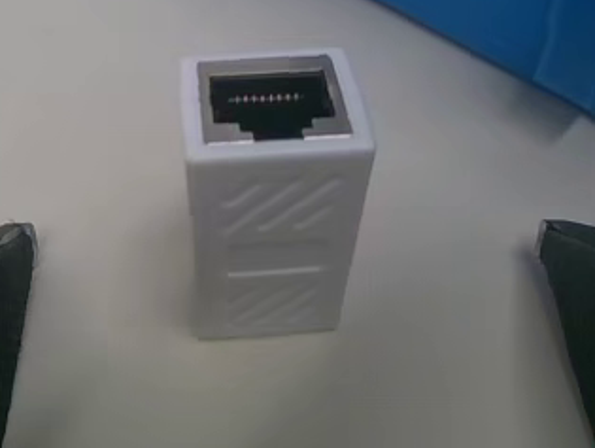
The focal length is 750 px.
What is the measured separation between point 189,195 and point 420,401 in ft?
0.14

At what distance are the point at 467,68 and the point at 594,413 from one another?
7.4 cm

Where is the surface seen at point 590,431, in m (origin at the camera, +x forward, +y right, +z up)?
(0.096, 0.036, -0.025)

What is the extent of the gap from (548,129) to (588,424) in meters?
0.06

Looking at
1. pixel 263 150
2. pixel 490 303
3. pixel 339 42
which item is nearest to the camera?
pixel 263 150

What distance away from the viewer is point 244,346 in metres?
0.10

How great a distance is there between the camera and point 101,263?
4.15 inches

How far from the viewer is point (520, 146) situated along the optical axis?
0.429 ft

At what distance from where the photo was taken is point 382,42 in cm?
14.8

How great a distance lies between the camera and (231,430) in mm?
93

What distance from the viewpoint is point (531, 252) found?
115 millimetres

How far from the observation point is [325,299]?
9.6cm

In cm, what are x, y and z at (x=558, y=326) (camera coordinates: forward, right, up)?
(10.6, 3.5, -1.4)

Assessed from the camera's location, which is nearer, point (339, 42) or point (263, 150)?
point (263, 150)

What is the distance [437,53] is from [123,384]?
0.09 metres

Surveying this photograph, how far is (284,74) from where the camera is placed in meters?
0.09

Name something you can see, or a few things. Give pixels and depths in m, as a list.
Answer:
- upright white coupler [274, 195]: 0.082 m

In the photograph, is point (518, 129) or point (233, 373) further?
point (518, 129)
